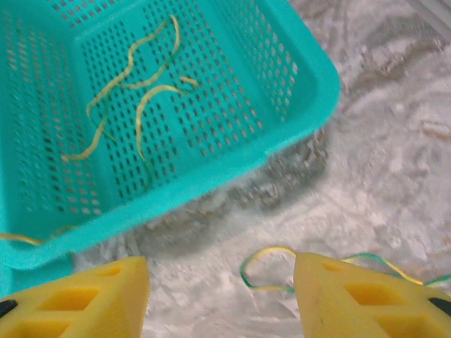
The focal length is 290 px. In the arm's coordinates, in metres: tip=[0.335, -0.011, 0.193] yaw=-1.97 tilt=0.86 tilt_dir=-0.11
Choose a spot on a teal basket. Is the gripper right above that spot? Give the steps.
Teal basket: pixel (59, 35)
Going straight down, the gripper lands at: (286, 270)
Gap right in the image: about -0.262 m
Gap up in the image: about 0.299 m
Image right, in the arm's axes = (cos(yaw), sin(yaw)) = (cos(-1.97), sin(-1.97)) = (-0.389, -0.921)
Image up, in the arm's axes = (-sin(yaw), cos(yaw)) = (0.921, -0.389)
Move = gap right * image right + gap up * image up = -0.262 * (-0.389, -0.921) + 0.299 * (0.921, -0.389) = (0.377, 0.125) m
Goal = tip + move = (0.335, -0.011) + (0.377, 0.125) = (0.712, 0.114) m
Distance to move = sqrt(0.377^2 + 0.125^2) = 0.397 m
Lined up (within 0.02 m)? 0.397 >= 0.02, so no
